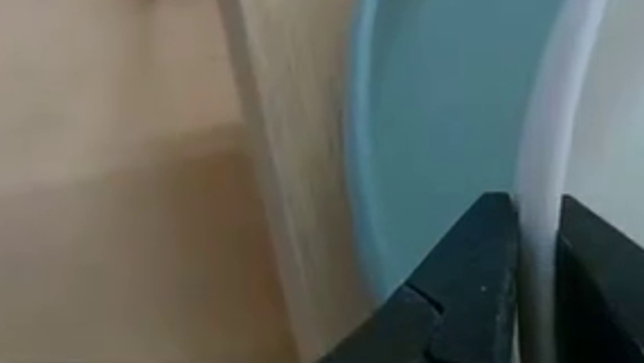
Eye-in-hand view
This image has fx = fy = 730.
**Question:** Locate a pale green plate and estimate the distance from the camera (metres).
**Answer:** (444, 75), 0.14 meters

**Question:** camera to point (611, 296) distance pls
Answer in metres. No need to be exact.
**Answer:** Approximately 0.07 meters.

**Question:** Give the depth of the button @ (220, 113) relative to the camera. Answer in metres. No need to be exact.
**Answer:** I don't see any button in this image.

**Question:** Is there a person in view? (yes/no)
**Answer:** no

